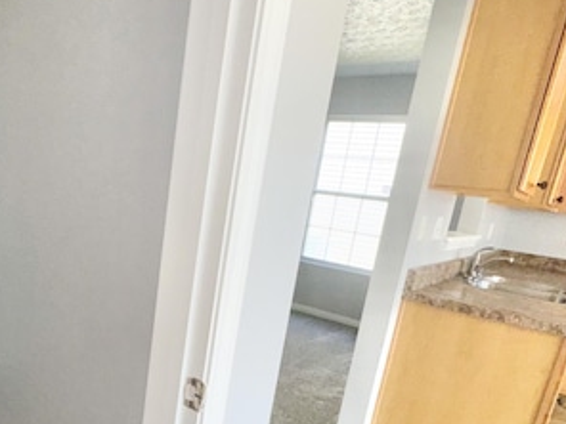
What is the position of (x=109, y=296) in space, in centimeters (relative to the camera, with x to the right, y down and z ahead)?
(-42, 20, 105)

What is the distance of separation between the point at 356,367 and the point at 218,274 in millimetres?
1721

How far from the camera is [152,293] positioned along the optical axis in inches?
38.9

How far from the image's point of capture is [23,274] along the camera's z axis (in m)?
1.21

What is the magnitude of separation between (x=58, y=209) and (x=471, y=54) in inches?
70.4

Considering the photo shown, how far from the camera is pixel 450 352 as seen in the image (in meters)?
2.21

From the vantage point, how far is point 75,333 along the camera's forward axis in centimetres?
110

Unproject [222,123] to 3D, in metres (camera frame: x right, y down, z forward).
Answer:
(-0.10, -0.13, 0.77)

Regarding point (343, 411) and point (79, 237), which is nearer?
point (79, 237)

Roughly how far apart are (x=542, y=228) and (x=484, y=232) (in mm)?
1000

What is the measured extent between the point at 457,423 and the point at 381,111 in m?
3.59

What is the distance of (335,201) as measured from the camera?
17.9 feet

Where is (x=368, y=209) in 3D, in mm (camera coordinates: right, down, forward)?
(778, 38, 5279)

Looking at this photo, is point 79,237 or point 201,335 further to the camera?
point 79,237

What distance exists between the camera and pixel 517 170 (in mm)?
2104

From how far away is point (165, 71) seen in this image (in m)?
1.00

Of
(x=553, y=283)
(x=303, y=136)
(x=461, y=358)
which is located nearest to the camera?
(x=303, y=136)

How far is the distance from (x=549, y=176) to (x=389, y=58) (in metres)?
2.26

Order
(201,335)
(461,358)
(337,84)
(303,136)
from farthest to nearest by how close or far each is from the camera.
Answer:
(337,84), (461,358), (303,136), (201,335)

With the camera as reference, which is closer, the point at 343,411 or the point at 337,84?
the point at 343,411

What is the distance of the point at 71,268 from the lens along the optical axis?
1114 mm

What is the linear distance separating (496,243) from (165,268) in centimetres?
408

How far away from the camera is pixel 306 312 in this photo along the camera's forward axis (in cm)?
532
